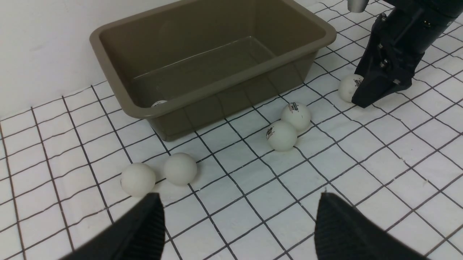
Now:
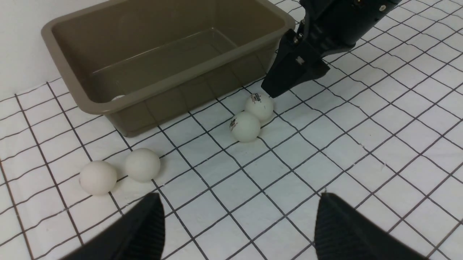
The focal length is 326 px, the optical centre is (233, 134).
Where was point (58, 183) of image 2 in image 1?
[99, 183]
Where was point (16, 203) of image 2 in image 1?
[60, 200]
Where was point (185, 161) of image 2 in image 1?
[220, 167]
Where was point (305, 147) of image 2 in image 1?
[342, 158]
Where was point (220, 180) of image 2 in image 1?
[255, 188]
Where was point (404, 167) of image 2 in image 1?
[448, 184]
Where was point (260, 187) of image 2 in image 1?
[295, 197]
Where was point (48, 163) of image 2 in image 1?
[91, 163]
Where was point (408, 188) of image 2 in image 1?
[452, 207]
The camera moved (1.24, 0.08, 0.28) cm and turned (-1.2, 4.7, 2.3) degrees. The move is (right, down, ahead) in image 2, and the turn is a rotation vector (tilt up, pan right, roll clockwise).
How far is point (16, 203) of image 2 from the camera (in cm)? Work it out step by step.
Same point in image 1: (60, 200)
Lens distortion: small
With the camera's turn undone = (60, 200) rotated by (1.2, -4.7, -2.3) degrees = (28, 204)
Parallax in x = 28 − 16 = 12 px
Pixels from centre = 28 − 233 = -205 px
Depth = (focal length × move right − pixels from centre × move ahead) / parallax = (326 × 1.24 − (-205) × 0.28) / 12 = (404.24 − (-57.4)) / 12 = 461.64 / 12 = 38.5 cm
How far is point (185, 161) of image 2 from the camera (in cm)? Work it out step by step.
Same point in image 1: (220, 167)
Lens distortion: small
With the camera's turn undone = (220, 167) rotated by (1.2, -4.7, -2.3) degrees = (194, 161)
Parallax in x = 194 − 185 = 9 px, too small to triangulate
Depth ≈ 41.0 cm
